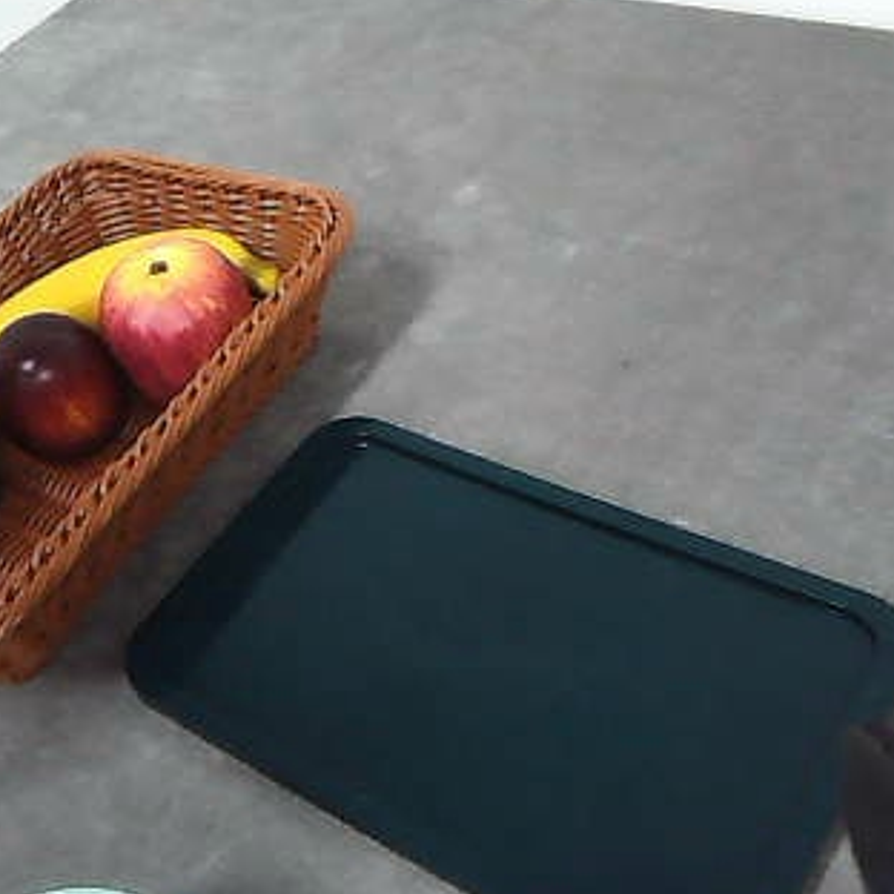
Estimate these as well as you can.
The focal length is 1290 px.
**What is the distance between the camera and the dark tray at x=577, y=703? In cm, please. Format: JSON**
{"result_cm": 47.0}

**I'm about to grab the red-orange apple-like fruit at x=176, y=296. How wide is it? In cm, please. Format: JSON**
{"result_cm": 6.7}

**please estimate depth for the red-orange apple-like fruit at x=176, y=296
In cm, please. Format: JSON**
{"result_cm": 58.0}

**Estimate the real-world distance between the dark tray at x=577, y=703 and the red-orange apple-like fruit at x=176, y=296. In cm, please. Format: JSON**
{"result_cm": 25.4}

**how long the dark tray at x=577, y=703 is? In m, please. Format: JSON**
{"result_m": 0.269}

